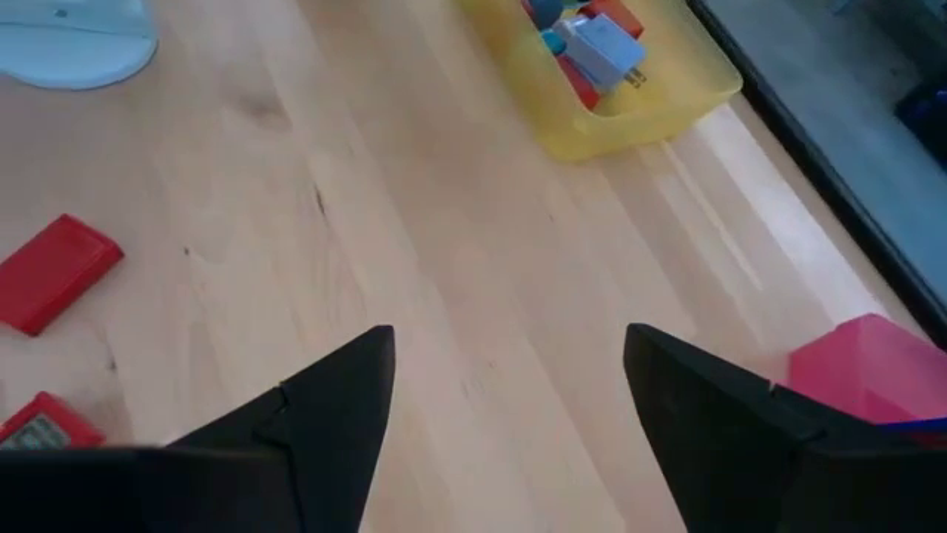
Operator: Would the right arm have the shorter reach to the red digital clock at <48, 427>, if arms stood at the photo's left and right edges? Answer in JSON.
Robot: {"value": "no"}
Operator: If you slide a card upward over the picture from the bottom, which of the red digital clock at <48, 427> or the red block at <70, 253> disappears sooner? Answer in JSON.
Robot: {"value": "the red digital clock"}
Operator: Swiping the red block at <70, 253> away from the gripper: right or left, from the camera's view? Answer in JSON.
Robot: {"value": "left"}
